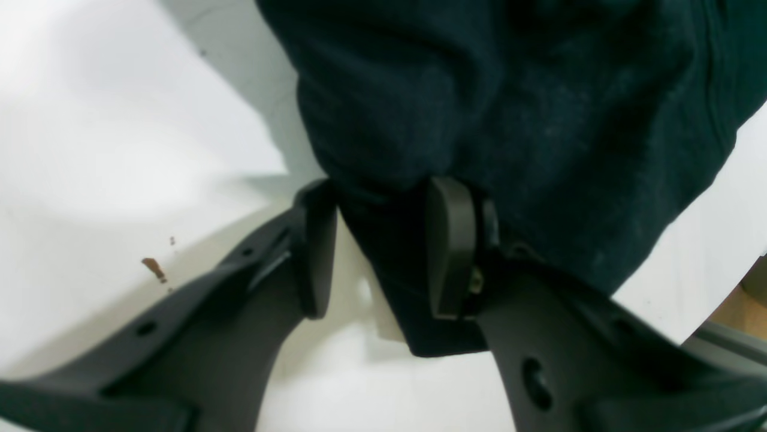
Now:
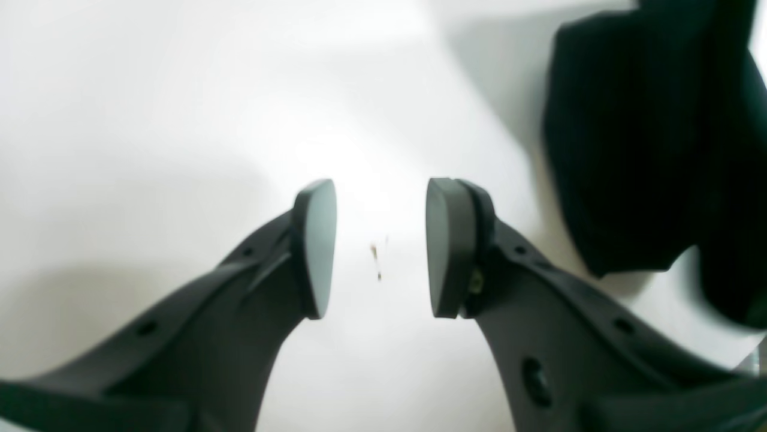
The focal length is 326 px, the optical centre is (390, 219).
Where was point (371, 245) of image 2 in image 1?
[155, 258]
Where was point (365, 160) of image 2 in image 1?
[82, 108]
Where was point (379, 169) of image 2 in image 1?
[117, 118]
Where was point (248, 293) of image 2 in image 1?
on the gripper
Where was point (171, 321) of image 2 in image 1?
on the gripper
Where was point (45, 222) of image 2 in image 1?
out of view
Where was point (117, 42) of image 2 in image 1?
out of view
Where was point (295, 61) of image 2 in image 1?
out of view
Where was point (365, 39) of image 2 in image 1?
out of view
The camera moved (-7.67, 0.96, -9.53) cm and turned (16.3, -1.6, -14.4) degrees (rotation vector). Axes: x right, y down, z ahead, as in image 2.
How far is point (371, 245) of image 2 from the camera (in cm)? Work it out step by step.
Match in image 1: (155, 258)
Lens distortion: small
With the camera's turn undone = (155, 258) rotated by (-16.3, 1.6, 14.4) degrees = (143, 292)
Shift in x = 143 - 371 = -228 px
Pixels from centre = 143 - 390 = -247 px
Depth = (focal length * move right - pixels from centre * move ahead) / shift = (326 * (-7.67) - (-247) * (-9.53)) / (-228) = (-2500.42 - 2353.91) / (-228) = -4854.33 / (-228) = 21.3 cm
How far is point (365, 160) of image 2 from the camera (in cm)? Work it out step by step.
Match in image 1: (82, 108)
Lens distortion: small
With the camera's turn undone = (82, 108) rotated by (-16.3, 1.6, 14.4) degrees = (144, 142)
Shift in x = 144 - 365 = -221 px
Pixels from centre = 144 - 390 = -246 px
Depth = (focal length * move right - pixels from centre * move ahead) / shift = (326 * (-7.67) - (-246) * (-9.53)) / (-221) = (-2500.42 - 2344.38) / (-221) = -4844.8 / (-221) = 21.9 cm
